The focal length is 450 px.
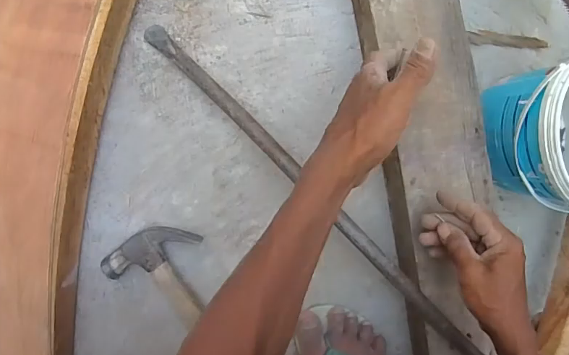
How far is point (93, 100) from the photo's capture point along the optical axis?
47.8 cm

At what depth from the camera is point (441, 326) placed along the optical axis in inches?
19.00

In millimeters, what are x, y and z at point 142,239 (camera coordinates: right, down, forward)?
(-171, 73, 515)

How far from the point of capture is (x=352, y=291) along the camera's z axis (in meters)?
0.564

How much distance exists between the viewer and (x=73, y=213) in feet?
1.622

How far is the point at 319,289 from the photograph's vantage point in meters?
0.570

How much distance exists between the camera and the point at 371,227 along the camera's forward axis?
56.3cm

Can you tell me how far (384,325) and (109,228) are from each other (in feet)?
1.264

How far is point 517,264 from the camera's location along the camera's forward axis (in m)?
0.374

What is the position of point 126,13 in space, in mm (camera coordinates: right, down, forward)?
(-196, -199, 493)

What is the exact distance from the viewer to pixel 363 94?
0.355m

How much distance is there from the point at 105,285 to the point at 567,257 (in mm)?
628

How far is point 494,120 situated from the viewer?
49.6cm

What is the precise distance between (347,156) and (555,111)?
23.4 centimetres

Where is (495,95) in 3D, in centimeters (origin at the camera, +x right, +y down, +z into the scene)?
(25.7, -10.4, 49.9)

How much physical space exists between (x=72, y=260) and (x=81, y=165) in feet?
0.396
